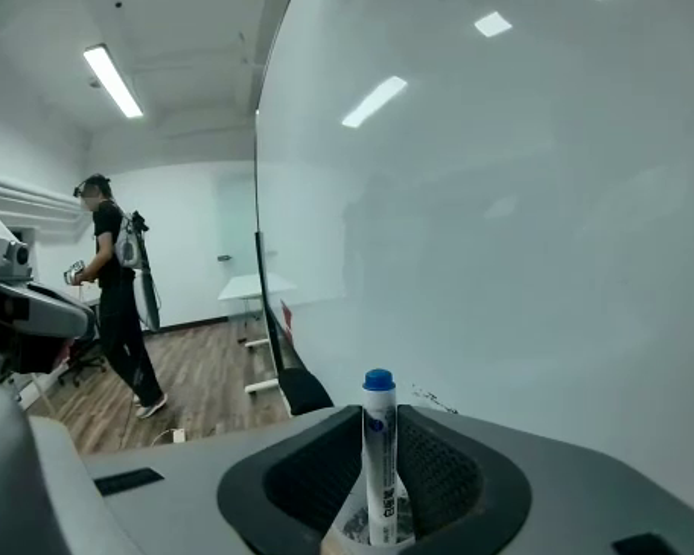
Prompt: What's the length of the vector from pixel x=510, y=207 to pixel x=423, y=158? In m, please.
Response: around 0.048 meters

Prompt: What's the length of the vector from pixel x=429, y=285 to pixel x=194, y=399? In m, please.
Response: around 2.193 meters

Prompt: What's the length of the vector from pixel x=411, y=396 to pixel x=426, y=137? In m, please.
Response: around 0.134 meters

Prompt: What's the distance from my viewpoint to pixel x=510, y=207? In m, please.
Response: around 0.059 meters

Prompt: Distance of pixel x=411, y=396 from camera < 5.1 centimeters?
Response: no

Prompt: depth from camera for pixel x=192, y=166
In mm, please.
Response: around 3021 millimeters

